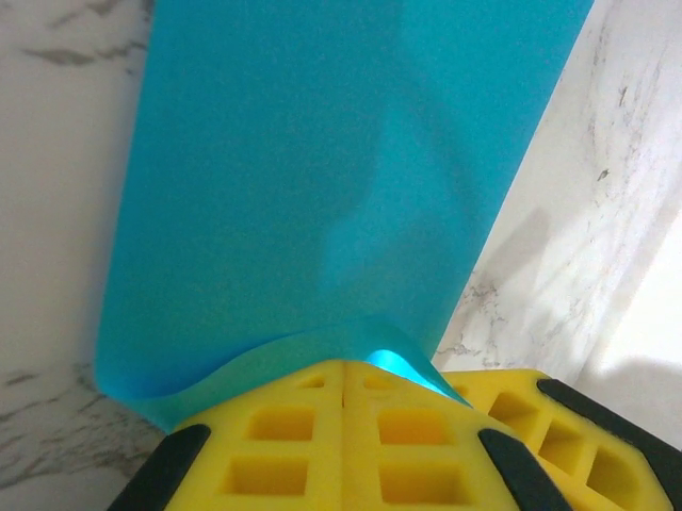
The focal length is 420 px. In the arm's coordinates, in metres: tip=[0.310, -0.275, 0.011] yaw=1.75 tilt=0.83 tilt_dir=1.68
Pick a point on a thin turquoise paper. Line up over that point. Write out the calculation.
Thin turquoise paper: pixel (330, 146)
Where the gripper would land: (340, 381)
Gap right in the picture ≈ -0.002 m
Gap up in the picture ≈ 0.055 m
Picture right, in the arm's axes = (cos(yaw), sin(yaw)) = (cos(1.75), sin(1.75)) = (-0.178, 0.984)
Picture up, in the arm's axes = (-sin(yaw), cos(yaw)) = (-0.984, -0.178)
Move = gap right · picture right + gap up · picture up = -0.002 · (-0.178, 0.984) + 0.055 · (-0.984, -0.178) = (-0.054, -0.012) m
Target = tip + move = (0.310, -0.275) + (-0.054, -0.012) = (0.256, -0.287) m
Length of the move = √((-0.054)² + (-0.012)²) = 0.055 m
Already lined up (within 0.02 m)? 0.055 ≥ 0.02, so no
